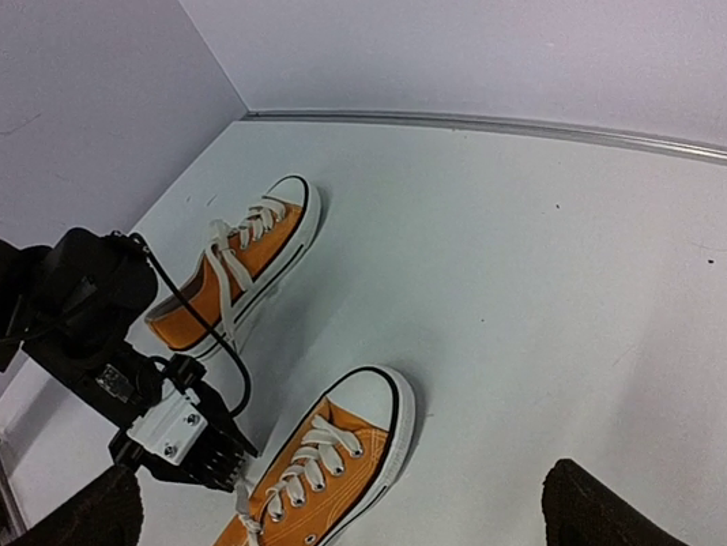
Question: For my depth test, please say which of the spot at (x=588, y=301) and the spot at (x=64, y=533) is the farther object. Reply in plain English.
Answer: Of the spot at (x=588, y=301) and the spot at (x=64, y=533), the one sitting further away is the spot at (x=588, y=301).

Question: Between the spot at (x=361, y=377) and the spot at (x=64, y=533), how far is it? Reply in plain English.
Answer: Straight-line distance, the spot at (x=64, y=533) to the spot at (x=361, y=377): 282 mm.

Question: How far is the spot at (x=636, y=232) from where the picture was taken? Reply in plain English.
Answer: The spot at (x=636, y=232) lies at roughly 366 mm from the camera.

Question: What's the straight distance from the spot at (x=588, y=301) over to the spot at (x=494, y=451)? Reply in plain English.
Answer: The spot at (x=494, y=451) lies at a distance from the spot at (x=588, y=301) of about 141 mm.

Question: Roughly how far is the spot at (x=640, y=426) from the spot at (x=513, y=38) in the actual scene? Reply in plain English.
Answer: The actual distance between the spot at (x=640, y=426) and the spot at (x=513, y=38) is close to 410 mm.

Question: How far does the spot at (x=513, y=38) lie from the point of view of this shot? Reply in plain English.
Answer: The camera's distance to the spot at (x=513, y=38) comes out to 460 mm.

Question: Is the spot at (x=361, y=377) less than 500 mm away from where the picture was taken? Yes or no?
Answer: Yes.

